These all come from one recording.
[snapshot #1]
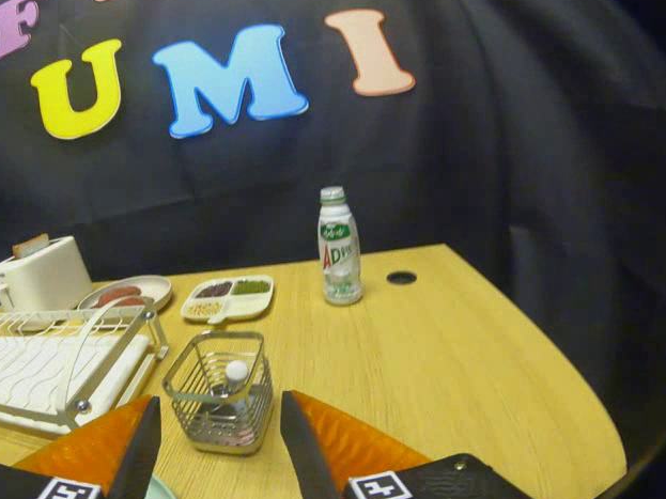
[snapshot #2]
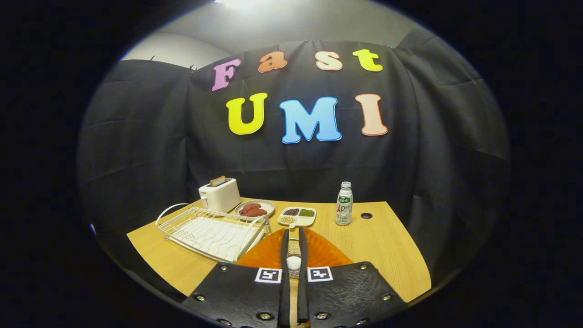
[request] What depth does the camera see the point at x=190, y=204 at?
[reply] 29.2 in.
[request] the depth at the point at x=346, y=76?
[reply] 26.4 in.
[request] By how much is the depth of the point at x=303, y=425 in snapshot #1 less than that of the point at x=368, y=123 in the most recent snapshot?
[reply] 23.7 in.
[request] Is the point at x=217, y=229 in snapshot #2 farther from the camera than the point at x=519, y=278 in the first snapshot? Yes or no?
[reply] No.
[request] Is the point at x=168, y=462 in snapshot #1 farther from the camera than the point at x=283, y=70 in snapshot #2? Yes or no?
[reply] No.
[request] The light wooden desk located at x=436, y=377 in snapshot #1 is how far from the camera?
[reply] 13.9 in.
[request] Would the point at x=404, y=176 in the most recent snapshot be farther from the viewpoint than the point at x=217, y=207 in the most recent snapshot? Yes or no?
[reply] Yes.
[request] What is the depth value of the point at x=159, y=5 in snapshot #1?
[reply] 23.7 in.
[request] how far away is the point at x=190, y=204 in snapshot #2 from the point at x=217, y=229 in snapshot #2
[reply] 17.1 in.
